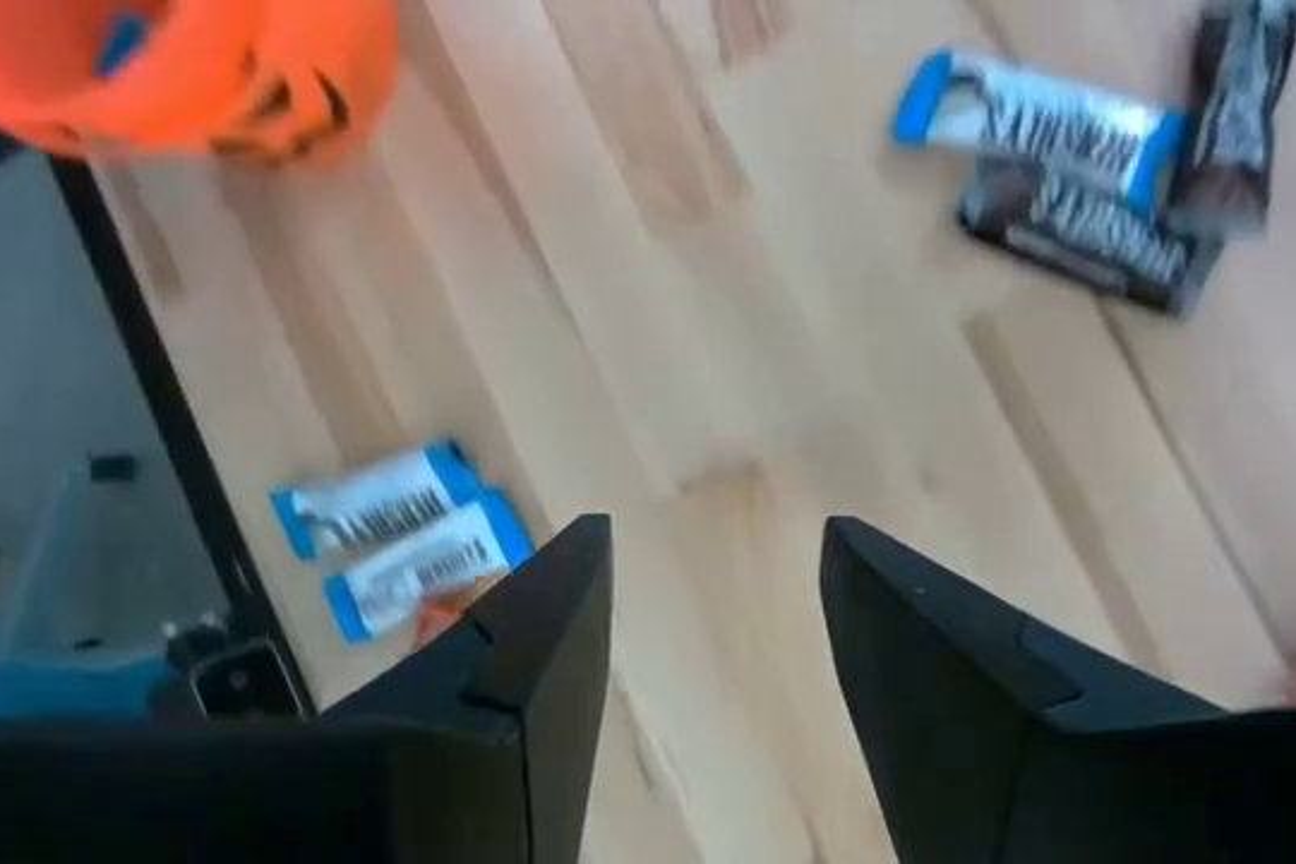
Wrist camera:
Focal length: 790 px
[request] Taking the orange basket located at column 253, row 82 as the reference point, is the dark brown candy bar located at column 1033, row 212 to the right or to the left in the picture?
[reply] right
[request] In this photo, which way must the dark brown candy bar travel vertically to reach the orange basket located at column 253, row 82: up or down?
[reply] up
